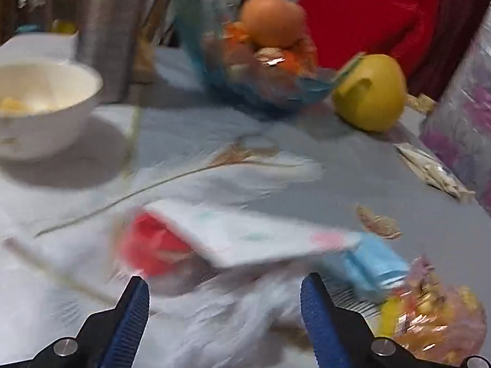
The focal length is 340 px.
- Suppose the blue scrap near (367, 268) got nudged directly away from the red cup near (150, 249). Would it move to the left or right in the image?
- right
- If you removed whichever of the red cup near (150, 249) or the blue scrap near (367, 268) is further right in the image, which would remain?
- the red cup
